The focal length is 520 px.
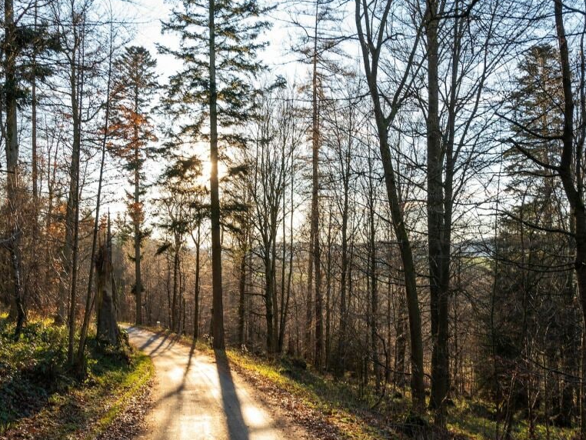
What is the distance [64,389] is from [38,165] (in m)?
11.2

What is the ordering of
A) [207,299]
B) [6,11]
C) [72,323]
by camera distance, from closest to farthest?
[6,11] → [72,323] → [207,299]

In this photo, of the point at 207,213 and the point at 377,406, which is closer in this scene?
the point at 377,406

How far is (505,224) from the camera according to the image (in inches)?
470

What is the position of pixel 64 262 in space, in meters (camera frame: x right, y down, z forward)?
(-6.72, 1.24, 15.24)

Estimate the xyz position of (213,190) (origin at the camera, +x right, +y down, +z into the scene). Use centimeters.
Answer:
(-329, -125, 2120)

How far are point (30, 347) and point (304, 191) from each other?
14383 millimetres

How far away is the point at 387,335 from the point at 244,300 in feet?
43.9

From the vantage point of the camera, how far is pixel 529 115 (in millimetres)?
11429

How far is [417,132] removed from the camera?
1206 centimetres

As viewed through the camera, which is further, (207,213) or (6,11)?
(207,213)

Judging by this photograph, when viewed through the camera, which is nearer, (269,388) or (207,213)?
(269,388)

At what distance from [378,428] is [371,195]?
25.6 feet

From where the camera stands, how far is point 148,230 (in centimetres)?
2668

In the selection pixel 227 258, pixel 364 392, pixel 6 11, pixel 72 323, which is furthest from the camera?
pixel 227 258

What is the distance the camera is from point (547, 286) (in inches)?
569

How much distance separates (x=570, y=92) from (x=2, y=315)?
16.0m

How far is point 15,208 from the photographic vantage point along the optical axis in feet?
46.9

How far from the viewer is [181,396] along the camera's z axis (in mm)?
13281

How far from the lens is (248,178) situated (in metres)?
25.6

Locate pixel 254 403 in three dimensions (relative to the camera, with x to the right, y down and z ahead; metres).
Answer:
(-0.92, 4.32, 12.50)

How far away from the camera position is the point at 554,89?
8.40 meters

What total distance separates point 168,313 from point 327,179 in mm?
36396
